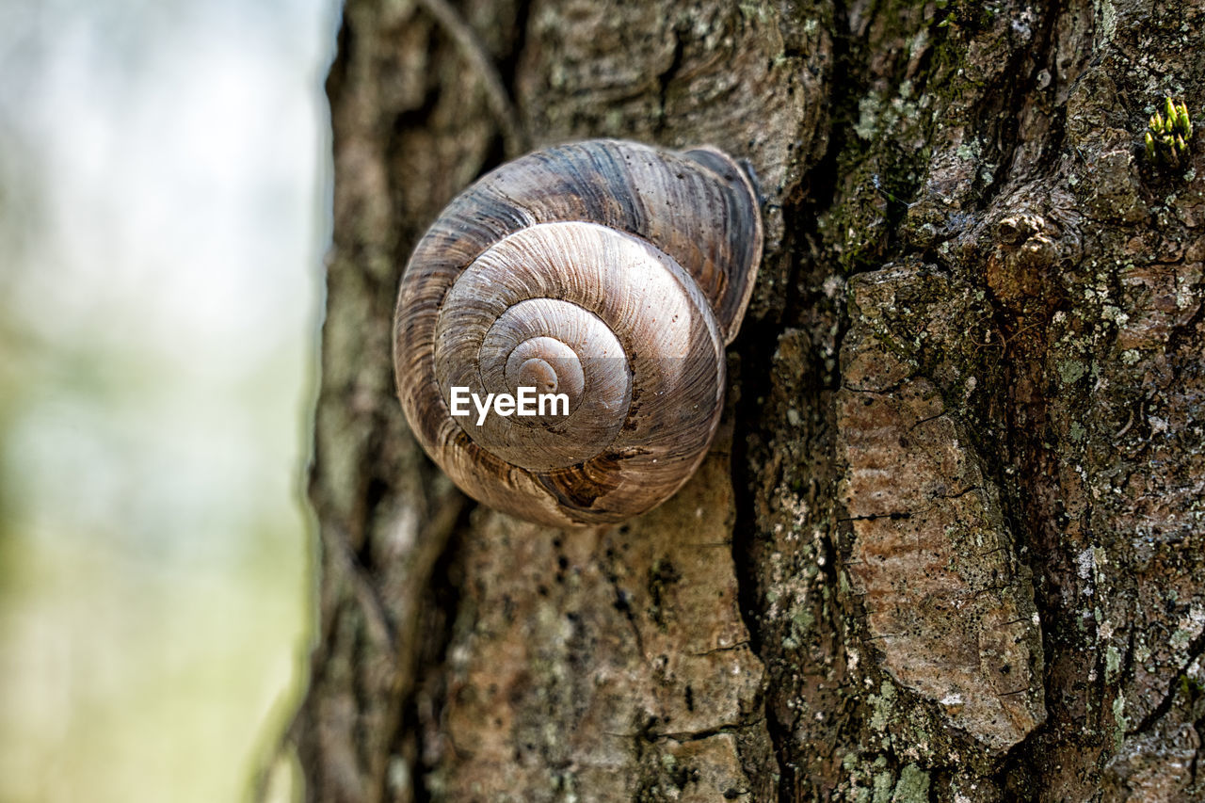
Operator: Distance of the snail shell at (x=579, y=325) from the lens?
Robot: Maybe 9.6 cm.
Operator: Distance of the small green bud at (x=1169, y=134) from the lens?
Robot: Maybe 9.1 cm.
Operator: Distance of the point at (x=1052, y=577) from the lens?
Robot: Maybe 9.6 cm.
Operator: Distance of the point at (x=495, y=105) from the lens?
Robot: Maybe 13.5 cm.
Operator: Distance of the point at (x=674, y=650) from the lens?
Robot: Maybe 11.1 cm.
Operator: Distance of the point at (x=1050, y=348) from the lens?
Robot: Maybe 9.6 cm.
